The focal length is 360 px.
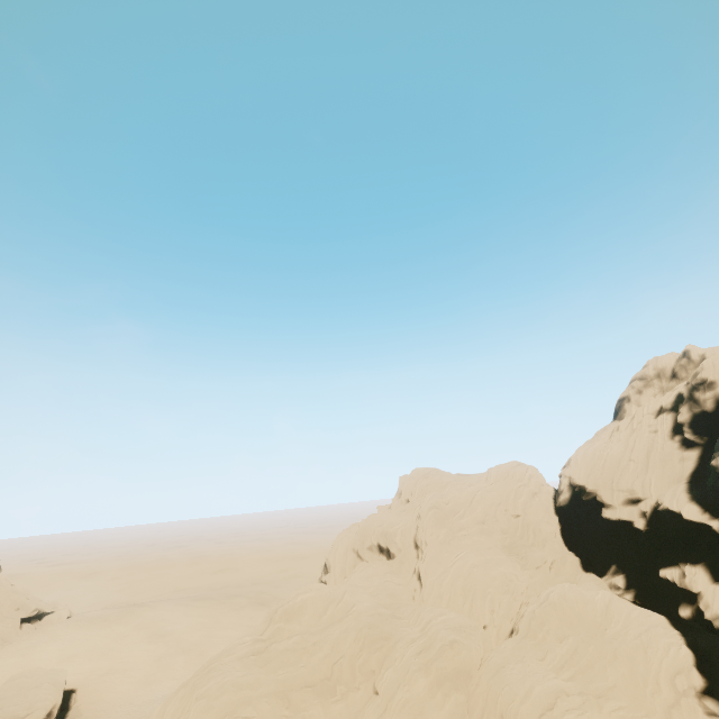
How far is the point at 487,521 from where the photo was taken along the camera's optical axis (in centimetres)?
5256

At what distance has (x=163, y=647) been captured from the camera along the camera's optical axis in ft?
184

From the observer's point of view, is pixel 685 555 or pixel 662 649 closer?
pixel 662 649

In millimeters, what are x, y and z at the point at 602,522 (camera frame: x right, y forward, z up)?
(30720, 45406, -20646)

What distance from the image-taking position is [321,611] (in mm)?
40719

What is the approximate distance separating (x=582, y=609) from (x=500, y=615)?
8850mm

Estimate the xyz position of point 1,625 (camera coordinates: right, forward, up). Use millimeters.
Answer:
(-55240, 55500, -41018)

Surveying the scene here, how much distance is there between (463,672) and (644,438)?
34.6 meters

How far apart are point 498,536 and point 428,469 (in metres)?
22.8

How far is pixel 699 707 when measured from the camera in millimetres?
29594

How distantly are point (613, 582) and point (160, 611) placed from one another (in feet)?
244

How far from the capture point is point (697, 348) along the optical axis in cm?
4500

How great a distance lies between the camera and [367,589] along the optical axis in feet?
155

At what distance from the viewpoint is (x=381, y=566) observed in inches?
2071

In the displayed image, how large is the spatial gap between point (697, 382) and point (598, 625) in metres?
28.3

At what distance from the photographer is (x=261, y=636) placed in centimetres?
3859

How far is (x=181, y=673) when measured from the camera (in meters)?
51.4

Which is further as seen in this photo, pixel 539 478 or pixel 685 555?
pixel 539 478

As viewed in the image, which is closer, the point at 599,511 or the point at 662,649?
the point at 662,649

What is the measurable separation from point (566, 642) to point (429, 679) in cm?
1395

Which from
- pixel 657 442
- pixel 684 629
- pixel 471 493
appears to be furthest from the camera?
pixel 471 493

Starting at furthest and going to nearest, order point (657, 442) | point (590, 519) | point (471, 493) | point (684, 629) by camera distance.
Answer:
point (471, 493) > point (590, 519) > point (657, 442) > point (684, 629)

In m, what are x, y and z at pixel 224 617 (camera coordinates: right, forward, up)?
(-25.89, 68.75, -49.31)
